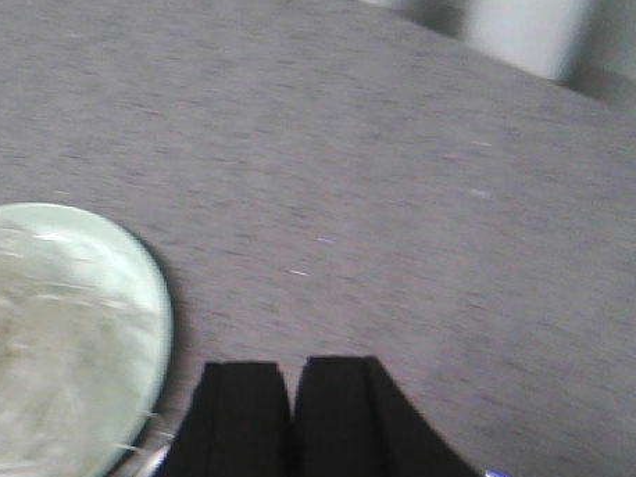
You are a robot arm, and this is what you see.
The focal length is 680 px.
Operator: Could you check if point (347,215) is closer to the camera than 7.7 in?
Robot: No.
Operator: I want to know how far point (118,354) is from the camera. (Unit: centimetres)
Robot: Looks like 36.3 cm.
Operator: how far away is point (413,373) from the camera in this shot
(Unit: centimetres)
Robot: Point (413,373) sits about 36.7 cm away.
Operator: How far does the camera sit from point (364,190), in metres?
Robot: Roughly 0.418 m.
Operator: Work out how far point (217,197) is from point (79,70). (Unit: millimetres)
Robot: Around 148 mm.
